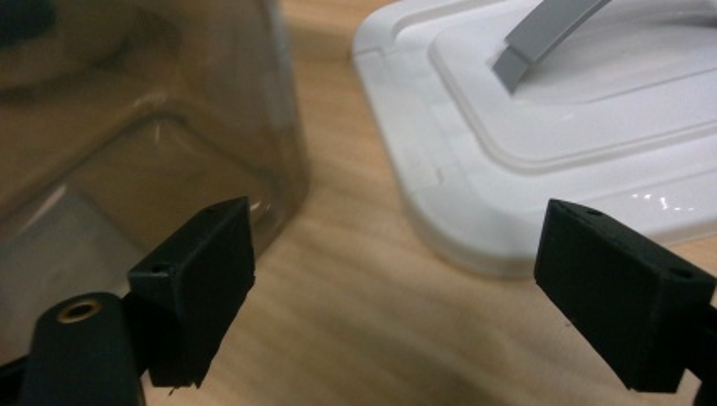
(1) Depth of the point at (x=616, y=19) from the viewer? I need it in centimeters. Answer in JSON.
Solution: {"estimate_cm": 18.6}
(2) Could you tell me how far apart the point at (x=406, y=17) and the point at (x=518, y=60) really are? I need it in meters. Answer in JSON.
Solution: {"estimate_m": 0.073}
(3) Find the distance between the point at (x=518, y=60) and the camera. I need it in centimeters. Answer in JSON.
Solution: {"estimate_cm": 15.9}
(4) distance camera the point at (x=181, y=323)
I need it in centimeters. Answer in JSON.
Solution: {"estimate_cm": 6.3}
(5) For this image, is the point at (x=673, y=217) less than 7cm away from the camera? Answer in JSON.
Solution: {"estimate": false}
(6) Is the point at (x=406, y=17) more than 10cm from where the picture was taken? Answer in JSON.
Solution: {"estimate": true}
